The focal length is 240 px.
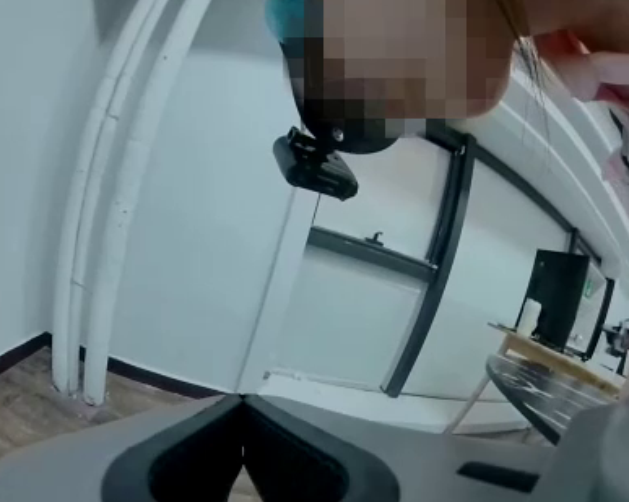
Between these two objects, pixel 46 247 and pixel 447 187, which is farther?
pixel 447 187

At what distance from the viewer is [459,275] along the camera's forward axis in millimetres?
1553

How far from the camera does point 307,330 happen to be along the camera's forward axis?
1.32 meters

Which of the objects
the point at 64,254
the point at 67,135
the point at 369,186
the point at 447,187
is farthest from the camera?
the point at 447,187

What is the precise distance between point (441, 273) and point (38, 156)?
6.639 feet

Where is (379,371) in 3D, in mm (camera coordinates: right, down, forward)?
(437, 736, 1481)

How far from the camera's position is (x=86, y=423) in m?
0.48

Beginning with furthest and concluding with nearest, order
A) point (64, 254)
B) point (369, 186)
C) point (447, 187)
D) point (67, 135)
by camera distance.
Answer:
point (447, 187) → point (369, 186) → point (67, 135) → point (64, 254)

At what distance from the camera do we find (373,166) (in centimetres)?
136.4

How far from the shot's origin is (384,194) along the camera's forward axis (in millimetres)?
1396

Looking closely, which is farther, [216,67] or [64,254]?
[216,67]

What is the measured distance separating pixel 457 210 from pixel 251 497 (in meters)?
1.69

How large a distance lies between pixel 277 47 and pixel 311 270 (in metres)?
1.04

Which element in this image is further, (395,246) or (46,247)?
(395,246)

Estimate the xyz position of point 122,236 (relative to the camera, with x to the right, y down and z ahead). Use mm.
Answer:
(-572, -57, 595)

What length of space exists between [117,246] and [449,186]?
1.72 metres

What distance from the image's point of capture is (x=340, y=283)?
134.4 centimetres

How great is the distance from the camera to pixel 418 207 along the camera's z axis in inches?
57.71

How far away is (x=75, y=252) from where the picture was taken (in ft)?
1.80

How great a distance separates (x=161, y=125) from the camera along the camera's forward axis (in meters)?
0.78

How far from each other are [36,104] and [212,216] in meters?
0.81

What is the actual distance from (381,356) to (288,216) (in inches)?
42.02

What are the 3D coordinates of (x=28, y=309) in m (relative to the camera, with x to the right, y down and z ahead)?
(-1.172, 0.230, 0.559)
